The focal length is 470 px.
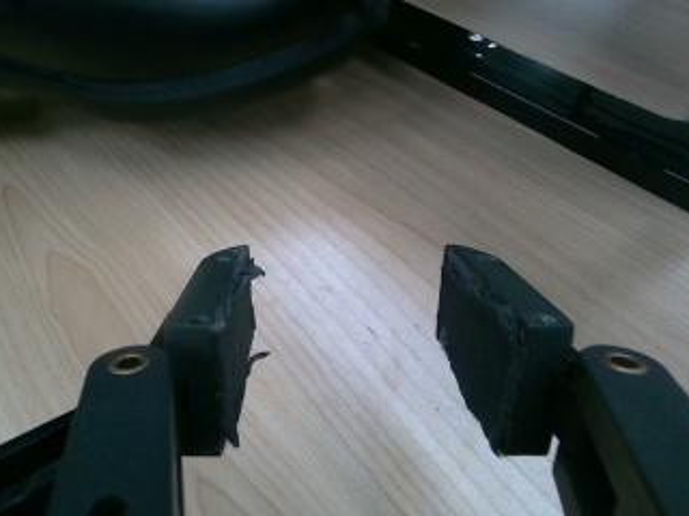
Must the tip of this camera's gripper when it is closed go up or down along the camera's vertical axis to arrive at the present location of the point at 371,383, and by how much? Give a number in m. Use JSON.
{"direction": "down", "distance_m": 0.039}

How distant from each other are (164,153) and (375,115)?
0.363ft

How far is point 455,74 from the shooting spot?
0.243 meters

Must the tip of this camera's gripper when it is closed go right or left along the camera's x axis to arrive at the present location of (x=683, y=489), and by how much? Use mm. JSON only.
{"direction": "right", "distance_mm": 34}

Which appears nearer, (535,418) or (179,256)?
(535,418)

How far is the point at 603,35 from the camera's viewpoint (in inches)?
10.26

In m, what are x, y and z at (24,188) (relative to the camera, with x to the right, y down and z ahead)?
(-0.166, -0.036, 0.229)

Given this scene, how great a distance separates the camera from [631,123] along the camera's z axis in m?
0.213

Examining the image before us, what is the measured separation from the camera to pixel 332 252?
0.200 m

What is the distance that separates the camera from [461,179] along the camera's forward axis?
0.709 ft

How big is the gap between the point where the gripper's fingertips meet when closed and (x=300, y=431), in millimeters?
76

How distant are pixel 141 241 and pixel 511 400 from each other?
18.1 cm

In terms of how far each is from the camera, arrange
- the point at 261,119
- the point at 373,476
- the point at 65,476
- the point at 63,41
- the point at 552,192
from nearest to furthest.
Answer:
the point at 65,476, the point at 373,476, the point at 63,41, the point at 552,192, the point at 261,119

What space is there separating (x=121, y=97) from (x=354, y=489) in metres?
0.175

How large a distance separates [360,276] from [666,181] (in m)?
0.132

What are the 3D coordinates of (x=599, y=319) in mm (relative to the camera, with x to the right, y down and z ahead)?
(94, 23, 179)

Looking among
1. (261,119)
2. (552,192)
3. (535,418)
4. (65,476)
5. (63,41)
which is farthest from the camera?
(261,119)

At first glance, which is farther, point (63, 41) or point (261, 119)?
point (261, 119)

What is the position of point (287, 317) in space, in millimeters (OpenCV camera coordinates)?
(-23, 24, 186)

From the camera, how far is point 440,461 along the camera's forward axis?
0.157 m

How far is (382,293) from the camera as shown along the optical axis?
0.620 feet

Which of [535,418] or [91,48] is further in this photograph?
[91,48]

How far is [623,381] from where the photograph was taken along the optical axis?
2.61 inches

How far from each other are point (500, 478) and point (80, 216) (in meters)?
0.210

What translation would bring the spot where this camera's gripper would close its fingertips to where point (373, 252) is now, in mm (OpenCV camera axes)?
(12, -9, 86)

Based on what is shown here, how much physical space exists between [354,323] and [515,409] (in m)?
0.109

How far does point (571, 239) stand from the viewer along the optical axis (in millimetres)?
197
